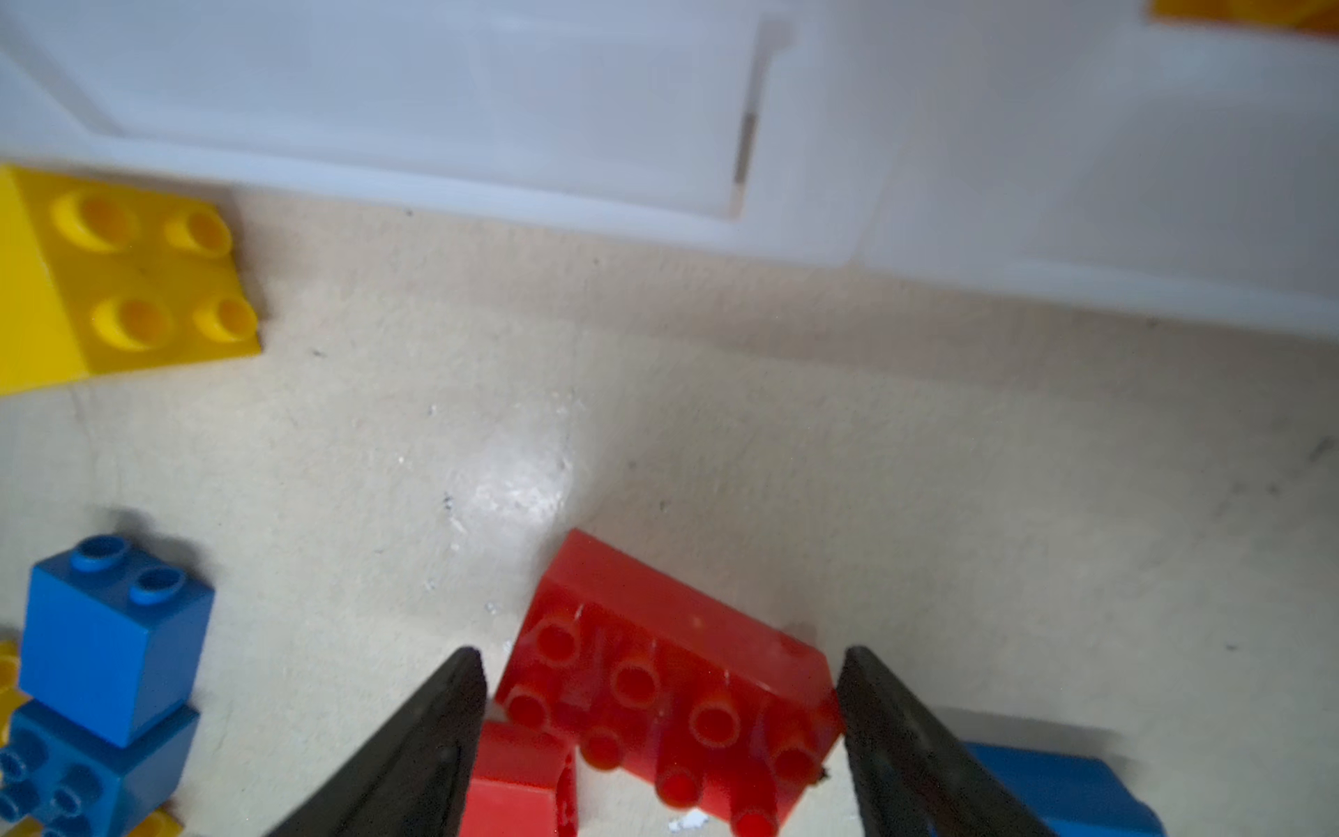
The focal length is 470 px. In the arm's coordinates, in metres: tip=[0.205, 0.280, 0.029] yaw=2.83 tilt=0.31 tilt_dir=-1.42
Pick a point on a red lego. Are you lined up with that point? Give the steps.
Red lego: pixel (685, 695)
Spot straight below the gripper: (656, 680)
Offset right in the picture: about 0.007 m
Offset up in the picture: about 0.001 m
Picture right, in the arm's axes = (cos(yaw), sin(yaw)) = (cos(2.83), sin(2.83)) = (-0.952, 0.307)
Picture up, in the arm's axes = (-sin(yaw), cos(yaw)) = (-0.307, -0.952)
Move = offset right * picture right + offset up * picture up = 0.007 * (-0.952, 0.307) + 0.001 * (-0.307, -0.952) = (-0.007, 0.001) m
New position = tip + move = (0.205, 0.280) + (-0.007, 0.001) = (0.198, 0.281) m
Distance to move = sqrt((-0.007)^2 + 0.001^2) = 0.007 m
Lined up (within 0.02 m)? 0.007 < 0.02, so yes
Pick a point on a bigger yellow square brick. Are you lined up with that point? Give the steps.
Bigger yellow square brick: pixel (118, 274)
Spot straight below the gripper: (656, 680)
Offset right in the picture: about -0.098 m
Offset up in the picture: about 0.075 m
Picture right, in the arm's axes = (cos(yaw), sin(yaw)) = (cos(2.83), sin(2.83)) = (-0.952, 0.307)
Picture up, in the arm's axes = (-sin(yaw), cos(yaw)) = (-0.307, -0.952)
Move = offset right * picture right + offset up * picture up = -0.098 * (-0.952, 0.307) + 0.075 * (-0.307, -0.952) = (0.070, -0.101) m
New position = tip + move = (0.205, 0.280) + (0.070, -0.101) = (0.275, 0.179) m
Distance to move = sqrt(0.070^2 + (-0.101)^2) = 0.123 m
Lined up (within 0.02 m)? 0.123 >= 0.02, so no
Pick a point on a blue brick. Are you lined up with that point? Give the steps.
Blue brick: pixel (114, 643)
Spot straight below the gripper: (656, 680)
Offset right in the picture: about -0.131 m
Offset up in the picture: about -0.004 m
Picture right, in the arm's axes = (cos(yaw), sin(yaw)) = (cos(2.83), sin(2.83)) = (-0.952, 0.307)
Picture up, in the arm's axes = (-sin(yaw), cos(yaw)) = (-0.307, -0.952)
Move = offset right * picture right + offset up * picture up = -0.131 * (-0.952, 0.307) + (-0.004) * (-0.307, -0.952) = (0.126, -0.036) m
New position = tip + move = (0.205, 0.280) + (0.126, -0.036) = (0.331, 0.244) m
Distance to move = sqrt(0.126^2 + (-0.036)^2) = 0.131 m
Lined up (within 0.02 m)? 0.131 >= 0.02, so no
